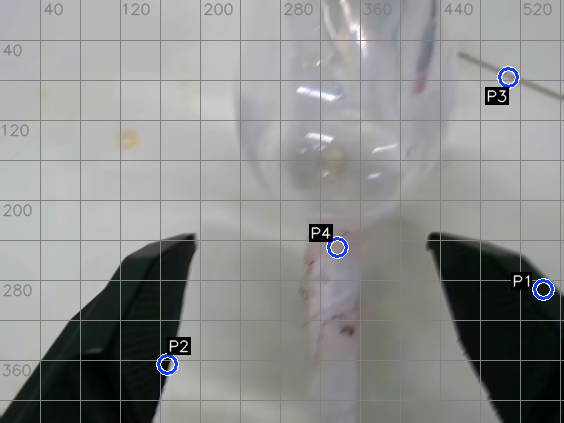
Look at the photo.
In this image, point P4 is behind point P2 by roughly 0.022 m.
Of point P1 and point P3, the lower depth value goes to point P1.
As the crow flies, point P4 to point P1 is 0.048 m.
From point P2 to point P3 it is 0.195 m.
